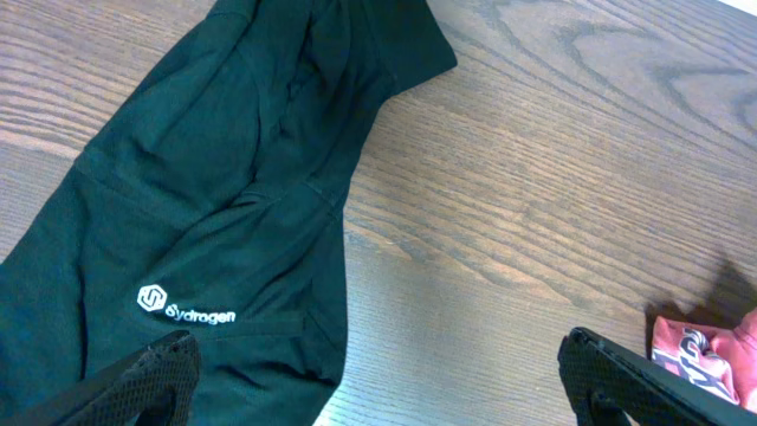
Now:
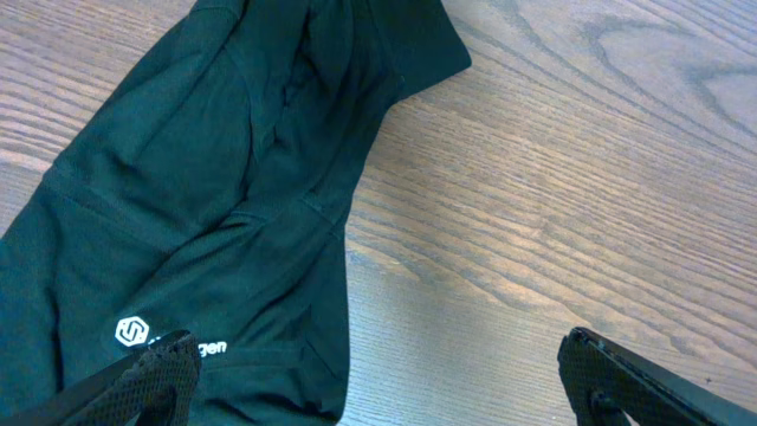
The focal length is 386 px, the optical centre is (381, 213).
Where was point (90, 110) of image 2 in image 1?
[115, 104]
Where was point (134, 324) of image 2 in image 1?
[153, 292]
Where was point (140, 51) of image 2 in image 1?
[160, 52]
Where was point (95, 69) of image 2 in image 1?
[120, 68]
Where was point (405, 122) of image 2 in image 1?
[397, 115]
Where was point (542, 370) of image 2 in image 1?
[526, 344]
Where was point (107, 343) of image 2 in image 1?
[129, 307]
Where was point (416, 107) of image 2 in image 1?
[408, 102]
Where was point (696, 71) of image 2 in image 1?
[662, 71]
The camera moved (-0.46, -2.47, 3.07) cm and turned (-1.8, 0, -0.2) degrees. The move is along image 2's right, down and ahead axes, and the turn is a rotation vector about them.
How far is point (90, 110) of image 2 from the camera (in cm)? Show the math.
In image 1: (115, 104)
Lens distortion: small
Without the rotation = (115, 104) rotated by (1.8, 0, 0.2) degrees = (113, 90)
Disparity in x = 113 - 90 = 23 px
Pixels from centre = 113 - 381 = -268 px
Depth = (focal length * move right - pixels from centre * move ahead) / disparity = (386 * (-0.46) - (-268) * 3.07) / 23 = (-177.56 - (-822.76)) / 23 = 645.2 / 23 = 28.1 cm
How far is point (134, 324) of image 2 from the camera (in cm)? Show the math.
In image 1: (153, 292)
Lens distortion: small
Without the rotation = (153, 292) rotated by (1.8, 0, 0.2) degrees = (154, 279)
Disparity in y = 279 - 324 = -45 px
Pixels from centre = 279 - 213 = 66 px
Depth = (focal length * move down - pixels from centre * move ahead) / disparity = (386 * (-2.47) - 66 * 3.07) / (-45) = (-953.42 - 202.62) / (-45) = -1156.04 / (-45) = 25.7 cm
